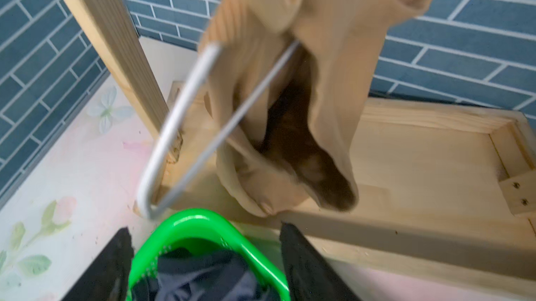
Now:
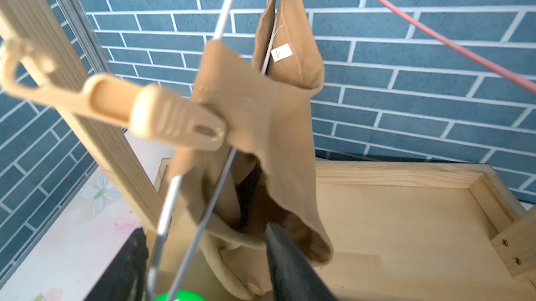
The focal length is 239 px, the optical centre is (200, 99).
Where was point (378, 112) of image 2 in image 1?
[424, 47]
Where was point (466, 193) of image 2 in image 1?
[485, 138]
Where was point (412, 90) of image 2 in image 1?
[476, 24]
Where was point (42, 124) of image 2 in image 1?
[37, 32]
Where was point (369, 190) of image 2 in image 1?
[387, 127]
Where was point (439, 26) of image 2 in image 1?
out of view
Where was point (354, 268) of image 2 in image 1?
[363, 198]
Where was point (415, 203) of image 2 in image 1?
[432, 143]
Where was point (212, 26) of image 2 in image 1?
out of view
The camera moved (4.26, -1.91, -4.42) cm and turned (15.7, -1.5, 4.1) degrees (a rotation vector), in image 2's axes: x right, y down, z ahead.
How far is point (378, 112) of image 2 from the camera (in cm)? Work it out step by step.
Match in image 1: (424, 47)
Lens distortion: small
Without the rotation = (424, 47) rotated by (-15.7, 1.5, -4.1) degrees = (427, 97)
Shift in x = 427 - 378 = 49 px
Pixels from centre = 427 - 200 = 227 px
Depth = (focal length * move right - pixels from centre * move ahead) / shift = (239 * 4.26 - 227 * (-4.42)) / 49 = (1018.14 - (-1003.34)) / 49 = 2021.48 / 49 = 41.3 cm
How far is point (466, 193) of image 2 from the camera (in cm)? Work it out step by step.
Match in image 1: (485, 138)
Lens distortion: small, but non-square pixels can throw off triangulation
Depth by eye: about 40.0 cm
